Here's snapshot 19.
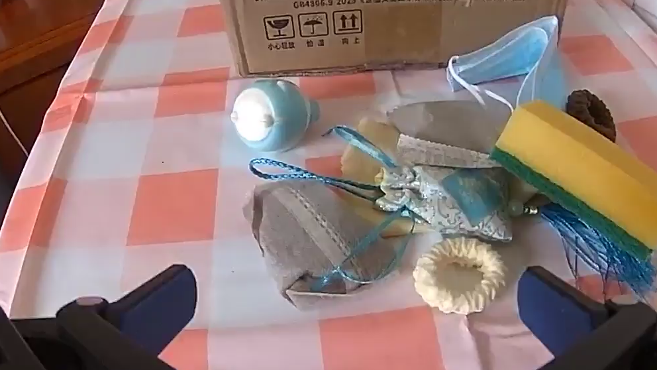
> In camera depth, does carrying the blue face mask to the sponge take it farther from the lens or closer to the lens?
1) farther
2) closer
2) closer
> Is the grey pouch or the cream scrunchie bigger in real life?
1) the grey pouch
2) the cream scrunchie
1) the grey pouch
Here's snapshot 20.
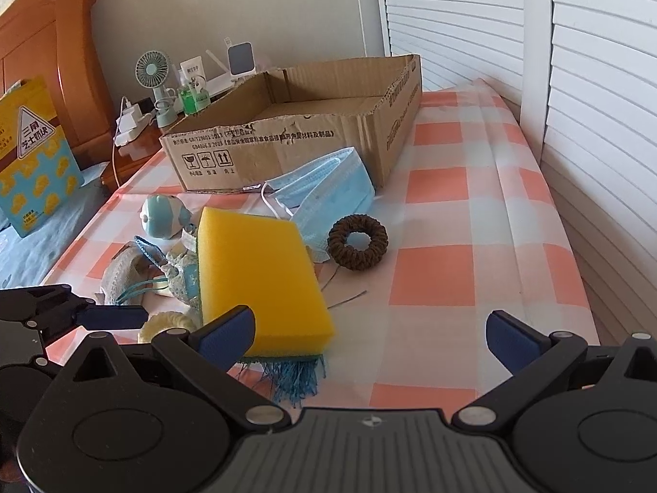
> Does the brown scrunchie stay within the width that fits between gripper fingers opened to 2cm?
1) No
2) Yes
1) No
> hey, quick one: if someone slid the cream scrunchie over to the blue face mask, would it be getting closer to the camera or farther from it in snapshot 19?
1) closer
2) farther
2) farther
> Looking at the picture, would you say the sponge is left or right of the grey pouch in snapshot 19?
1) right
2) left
1) right
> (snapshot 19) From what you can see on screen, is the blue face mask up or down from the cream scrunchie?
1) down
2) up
2) up
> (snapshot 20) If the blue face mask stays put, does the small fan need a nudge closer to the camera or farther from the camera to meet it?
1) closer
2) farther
1) closer
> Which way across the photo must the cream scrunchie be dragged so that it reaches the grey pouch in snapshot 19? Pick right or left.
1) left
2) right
1) left
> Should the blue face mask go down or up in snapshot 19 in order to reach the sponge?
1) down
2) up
1) down
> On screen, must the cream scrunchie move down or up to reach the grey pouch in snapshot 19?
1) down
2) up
2) up
